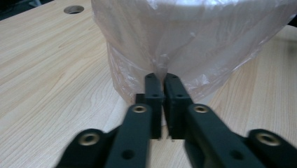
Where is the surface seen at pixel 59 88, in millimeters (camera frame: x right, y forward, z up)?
(-134, 226, -6)

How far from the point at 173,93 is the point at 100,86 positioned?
0.557 ft

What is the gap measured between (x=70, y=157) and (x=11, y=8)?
7.648ft

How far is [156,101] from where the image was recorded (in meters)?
0.082

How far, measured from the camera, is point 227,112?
21.2 cm

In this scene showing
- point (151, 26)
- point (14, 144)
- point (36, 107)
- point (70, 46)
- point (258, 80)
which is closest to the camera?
point (151, 26)

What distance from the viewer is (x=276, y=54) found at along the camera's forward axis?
11.86 inches

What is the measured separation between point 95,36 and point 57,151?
22.6cm

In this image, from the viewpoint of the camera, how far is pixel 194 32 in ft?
0.348

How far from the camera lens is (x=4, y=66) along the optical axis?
250 mm

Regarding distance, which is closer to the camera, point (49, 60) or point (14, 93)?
point (14, 93)

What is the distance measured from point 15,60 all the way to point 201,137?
12.86 inches

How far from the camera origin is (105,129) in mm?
188

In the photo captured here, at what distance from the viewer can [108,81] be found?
238 mm

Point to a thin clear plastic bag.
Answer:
[195,38]

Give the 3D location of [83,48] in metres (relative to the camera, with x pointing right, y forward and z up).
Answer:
(-0.122, 0.286, 0.067)

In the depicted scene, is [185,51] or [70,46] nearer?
[185,51]

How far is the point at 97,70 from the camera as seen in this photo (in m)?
0.251
